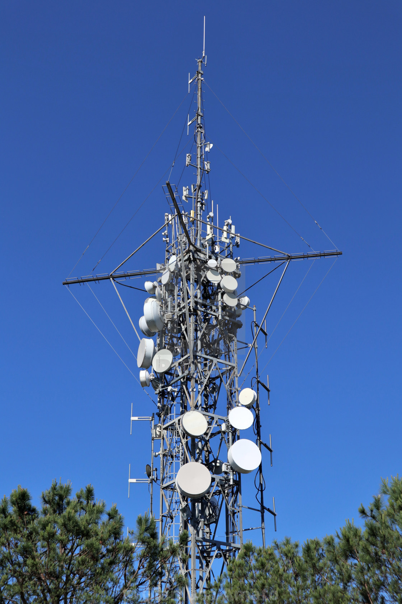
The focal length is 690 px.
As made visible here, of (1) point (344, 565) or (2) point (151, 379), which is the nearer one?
(1) point (344, 565)

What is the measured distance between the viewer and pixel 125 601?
19562mm

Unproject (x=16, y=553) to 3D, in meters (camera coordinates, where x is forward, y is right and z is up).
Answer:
(19.11, -5.12, -6.97)

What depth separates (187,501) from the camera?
93.5ft

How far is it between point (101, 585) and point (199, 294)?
15679 millimetres

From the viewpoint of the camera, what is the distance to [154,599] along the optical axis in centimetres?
2016

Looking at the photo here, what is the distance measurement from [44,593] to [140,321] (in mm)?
15701

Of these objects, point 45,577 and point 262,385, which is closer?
point 45,577

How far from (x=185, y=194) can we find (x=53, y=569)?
2139cm

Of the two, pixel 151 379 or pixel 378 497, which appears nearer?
pixel 378 497

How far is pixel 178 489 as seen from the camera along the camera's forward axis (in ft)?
90.5

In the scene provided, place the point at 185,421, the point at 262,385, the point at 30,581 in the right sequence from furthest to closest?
the point at 262,385
the point at 185,421
the point at 30,581

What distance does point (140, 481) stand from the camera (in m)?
31.9

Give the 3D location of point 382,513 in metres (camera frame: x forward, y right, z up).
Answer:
(19.03, 5.00, -5.82)

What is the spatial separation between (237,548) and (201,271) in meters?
12.5

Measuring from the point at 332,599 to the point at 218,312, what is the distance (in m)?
15.7

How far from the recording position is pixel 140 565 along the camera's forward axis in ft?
66.9

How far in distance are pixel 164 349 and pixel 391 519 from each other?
15183mm

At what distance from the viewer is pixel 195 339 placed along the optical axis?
102 feet

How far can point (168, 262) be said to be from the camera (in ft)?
115

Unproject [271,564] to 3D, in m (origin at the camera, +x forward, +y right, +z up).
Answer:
(21.36, 2.18, -8.13)

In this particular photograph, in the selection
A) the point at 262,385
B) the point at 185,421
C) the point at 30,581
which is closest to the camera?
the point at 30,581

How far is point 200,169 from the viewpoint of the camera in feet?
118
